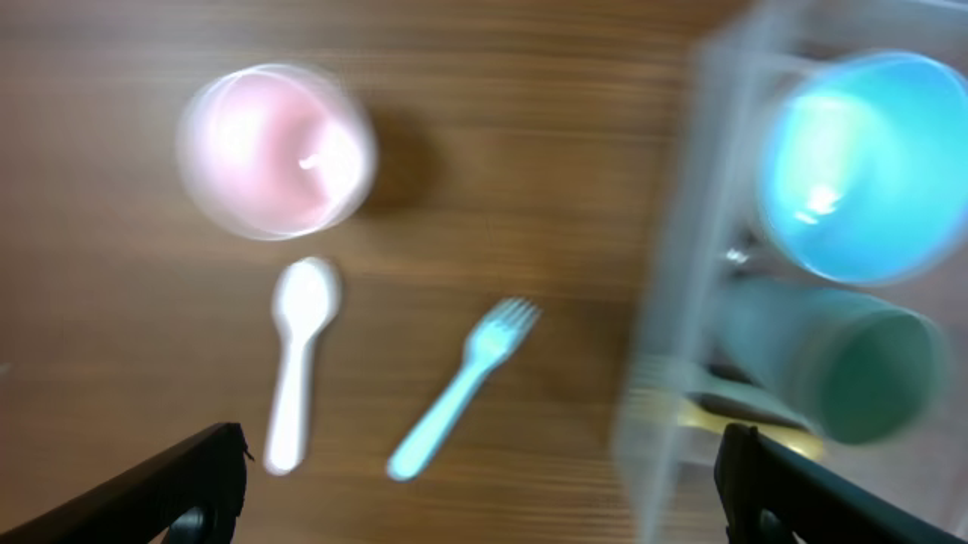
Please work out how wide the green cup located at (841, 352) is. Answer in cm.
7.4 cm or so.

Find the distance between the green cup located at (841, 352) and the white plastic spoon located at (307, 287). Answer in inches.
My estimate is 11.9 in.

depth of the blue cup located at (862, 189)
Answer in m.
The camera is 0.303 m from the blue cup located at (862, 189).

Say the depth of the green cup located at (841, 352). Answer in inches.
Looks like 9.5 in.

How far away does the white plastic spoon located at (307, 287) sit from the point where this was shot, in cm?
31.7 cm or so.

